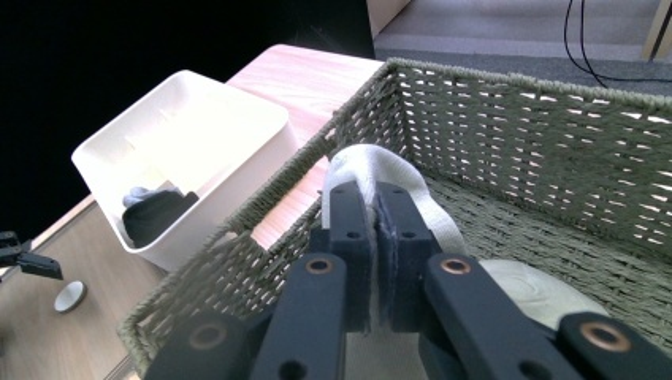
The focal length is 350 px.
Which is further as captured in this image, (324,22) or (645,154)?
(324,22)

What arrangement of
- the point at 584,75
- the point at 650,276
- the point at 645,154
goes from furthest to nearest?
1. the point at 584,75
2. the point at 650,276
3. the point at 645,154

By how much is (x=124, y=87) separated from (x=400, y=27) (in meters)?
1.364

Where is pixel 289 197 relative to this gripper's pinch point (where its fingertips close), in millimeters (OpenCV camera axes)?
(-60, 3, 269)

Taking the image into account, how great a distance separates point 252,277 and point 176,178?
10.18 inches

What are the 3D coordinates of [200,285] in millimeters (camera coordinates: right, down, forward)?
(-85, 61, 216)

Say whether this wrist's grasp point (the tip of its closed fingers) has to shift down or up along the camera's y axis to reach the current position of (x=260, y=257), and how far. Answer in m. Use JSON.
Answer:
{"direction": "down", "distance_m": 0.042}

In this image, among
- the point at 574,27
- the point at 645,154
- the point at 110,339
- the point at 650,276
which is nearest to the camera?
the point at 645,154

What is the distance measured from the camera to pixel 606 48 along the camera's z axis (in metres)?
1.224

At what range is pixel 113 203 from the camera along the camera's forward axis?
1.256ft

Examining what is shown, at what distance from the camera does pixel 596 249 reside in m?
0.239

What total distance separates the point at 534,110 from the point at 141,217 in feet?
1.044

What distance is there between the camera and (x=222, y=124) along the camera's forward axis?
0.478 metres

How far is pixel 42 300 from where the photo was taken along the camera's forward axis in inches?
16.07

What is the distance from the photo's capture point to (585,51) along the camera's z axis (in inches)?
49.27

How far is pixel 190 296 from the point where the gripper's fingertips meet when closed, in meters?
0.154

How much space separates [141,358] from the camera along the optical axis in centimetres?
17.9

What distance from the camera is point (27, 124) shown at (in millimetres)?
971

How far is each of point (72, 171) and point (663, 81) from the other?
1879 millimetres

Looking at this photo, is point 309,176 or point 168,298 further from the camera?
point 309,176

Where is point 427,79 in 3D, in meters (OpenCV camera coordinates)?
(0.069, -0.082, 0.258)

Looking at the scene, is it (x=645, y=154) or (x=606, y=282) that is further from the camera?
(x=606, y=282)

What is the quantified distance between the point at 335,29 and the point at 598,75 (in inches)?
38.15

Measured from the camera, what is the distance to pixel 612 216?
0.751ft

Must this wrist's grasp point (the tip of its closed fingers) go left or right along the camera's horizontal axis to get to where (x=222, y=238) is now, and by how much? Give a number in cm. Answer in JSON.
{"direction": "left", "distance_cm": 8.0}

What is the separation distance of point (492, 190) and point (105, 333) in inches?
15.60

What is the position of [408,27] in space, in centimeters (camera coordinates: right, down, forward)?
(38.3, -84.8, 180.3)
